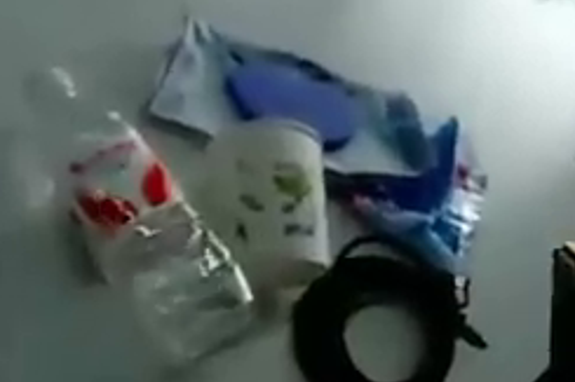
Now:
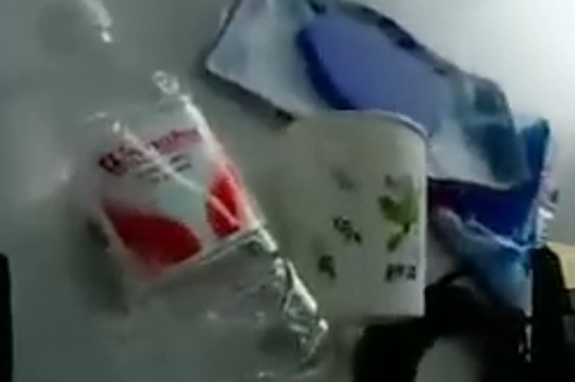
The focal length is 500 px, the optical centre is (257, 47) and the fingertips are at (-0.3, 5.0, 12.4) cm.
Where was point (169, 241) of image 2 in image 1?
[117, 216]
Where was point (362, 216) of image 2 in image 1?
[261, 192]
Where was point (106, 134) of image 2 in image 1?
[71, 149]
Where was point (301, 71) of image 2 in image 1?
[229, 107]
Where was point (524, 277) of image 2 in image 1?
[446, 247]
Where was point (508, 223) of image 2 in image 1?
[423, 203]
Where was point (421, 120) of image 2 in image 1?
[315, 125]
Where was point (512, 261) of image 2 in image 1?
[430, 231]
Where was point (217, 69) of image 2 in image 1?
[158, 112]
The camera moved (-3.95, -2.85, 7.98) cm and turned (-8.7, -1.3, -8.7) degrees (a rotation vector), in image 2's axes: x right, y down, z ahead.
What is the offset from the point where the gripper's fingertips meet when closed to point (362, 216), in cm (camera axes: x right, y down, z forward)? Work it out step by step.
Match in image 1: (261, 192)
Lens distortion: small
Corrected for the turn = (261, 192) rotated by (8.7, 1.3, 8.7) degrees = (256, 113)
Parallax in x = 256 - 362 = -106 px
Pixels from centre = 256 - 257 = -1 px
Depth = (focal length · move right - pixels from centre · move ahead) / parallax = (500 · (-3.95) - (-1) · 7.98) / (-106) = (-1975 - (-7.98)) / (-106) = -1967.02 / (-106) = 18.6 cm
Right of the camera ≈ 4.1 cm
Down from the camera ≈ 6.7 cm
From the fingertips = (right, down, depth) - fingertips = (4.1, 6.7, 18.6) - (-0.3, 5.0, 12.4) = (4.4, 1.7, 6.2) cm
Between the fingers? no
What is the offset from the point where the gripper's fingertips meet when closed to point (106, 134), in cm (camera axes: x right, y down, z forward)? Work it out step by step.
Match in image 1: (71, 149)
Lens distortion: large, but it mostly cancels out here
Corrected for the turn = (71, 149) rotated by (8.7, 1.3, 8.7) degrees = (79, 44)
Parallax in y = 44 - 134 = -90 px
Pixels from centre = 44 - 47 = -3 px
Depth = (focal length · move down - pixels from centre · move ahead) / parallax = (500 · (-2.85) - (-3) · 7.98) / (-90) = (-1425 - (-23.94)) / (-90) = -1401.06 / (-90) = 15.6 cm
Right of the camera ≈ -4.9 cm
Down from the camera ≈ 2.8 cm
From the fingertips = (right, down, depth) - fingertips = (-4.9, 2.8, 15.6) - (-0.3, 5.0, 12.4) = (-4.6, -2.2, 3.2) cm
Between the fingers? no
